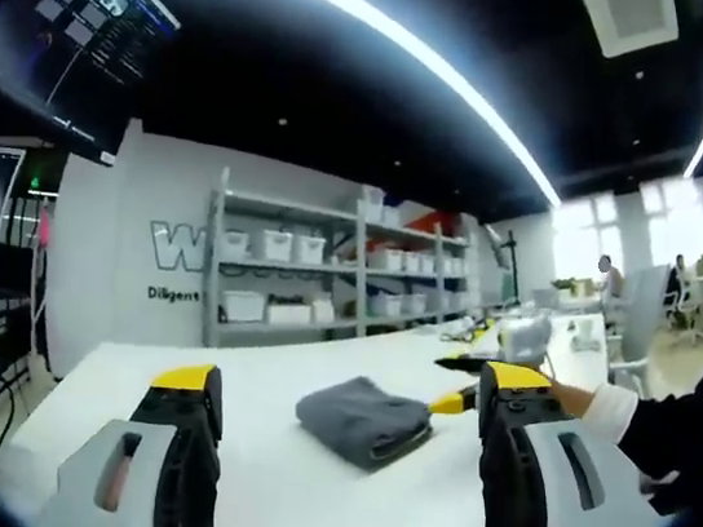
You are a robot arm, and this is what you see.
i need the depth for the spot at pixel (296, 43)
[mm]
The spot at pixel (296, 43) sits 1619 millimetres from the camera.
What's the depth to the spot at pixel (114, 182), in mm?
The spot at pixel (114, 182) is at a depth of 1717 millimetres.
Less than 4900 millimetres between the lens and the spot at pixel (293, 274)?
Yep
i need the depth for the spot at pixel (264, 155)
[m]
The spot at pixel (264, 155) appears at a camera distance of 2.957 metres.
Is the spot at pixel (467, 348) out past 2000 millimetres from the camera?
Nope
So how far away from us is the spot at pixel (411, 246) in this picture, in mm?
In this image, the depth of the spot at pixel (411, 246) is roughly 4283 millimetres.
